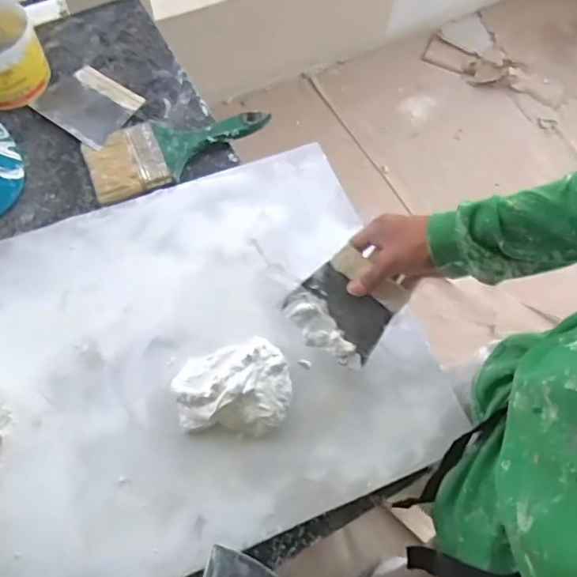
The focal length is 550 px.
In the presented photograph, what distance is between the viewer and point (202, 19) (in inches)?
61.96

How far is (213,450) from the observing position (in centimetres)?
55.3

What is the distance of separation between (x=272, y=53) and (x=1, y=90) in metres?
1.195

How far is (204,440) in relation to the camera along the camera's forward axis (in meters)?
0.556

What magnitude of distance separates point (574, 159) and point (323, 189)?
54.48 inches

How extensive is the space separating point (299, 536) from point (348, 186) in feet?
4.089

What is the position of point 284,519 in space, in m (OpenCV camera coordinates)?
(-0.004, 0.220, 0.528)

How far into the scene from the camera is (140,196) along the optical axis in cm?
67.3

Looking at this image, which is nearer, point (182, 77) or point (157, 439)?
point (157, 439)

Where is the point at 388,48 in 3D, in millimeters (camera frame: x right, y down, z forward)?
(340, -815, 1882)

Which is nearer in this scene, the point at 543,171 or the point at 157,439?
the point at 157,439

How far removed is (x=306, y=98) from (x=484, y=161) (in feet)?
1.979

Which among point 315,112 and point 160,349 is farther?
point 315,112

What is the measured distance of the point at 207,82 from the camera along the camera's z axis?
1.738 meters

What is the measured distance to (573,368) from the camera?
0.345 m

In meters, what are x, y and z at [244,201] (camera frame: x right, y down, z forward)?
(-0.053, -0.105, 0.672)

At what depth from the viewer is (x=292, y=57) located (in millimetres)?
1779

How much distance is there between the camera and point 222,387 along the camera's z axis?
535mm

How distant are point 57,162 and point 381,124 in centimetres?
126.6

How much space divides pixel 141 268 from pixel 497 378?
1.299ft

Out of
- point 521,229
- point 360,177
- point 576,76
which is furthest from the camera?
point 576,76

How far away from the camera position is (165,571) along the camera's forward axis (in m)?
0.507

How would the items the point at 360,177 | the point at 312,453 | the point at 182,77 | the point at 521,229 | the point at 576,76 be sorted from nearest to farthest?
the point at 521,229 < the point at 312,453 < the point at 182,77 < the point at 360,177 < the point at 576,76
